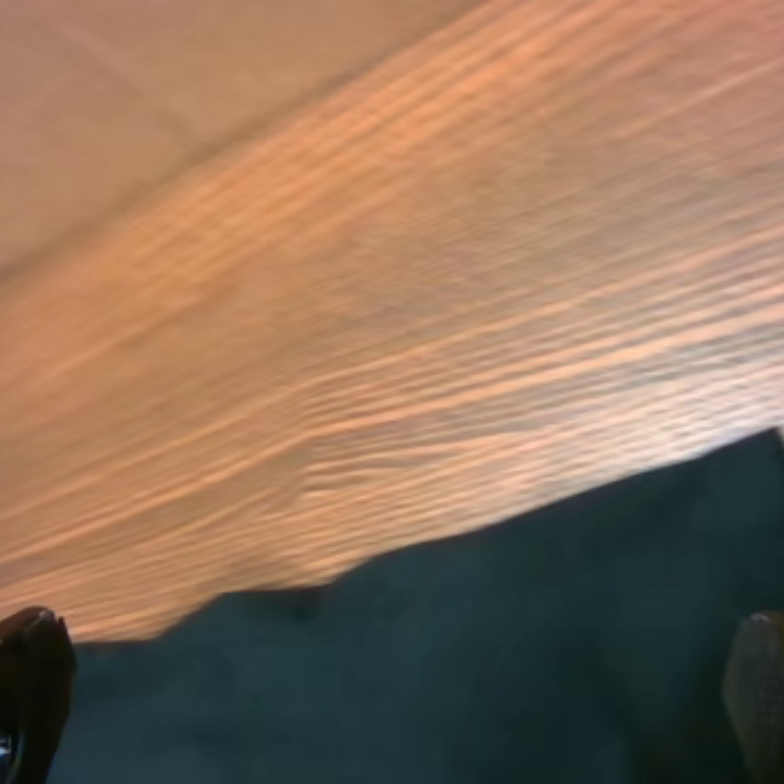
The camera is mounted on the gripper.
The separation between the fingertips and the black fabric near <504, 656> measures 13.7 centimetres.
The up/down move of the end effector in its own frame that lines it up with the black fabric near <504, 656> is 9.5 centimetres down.
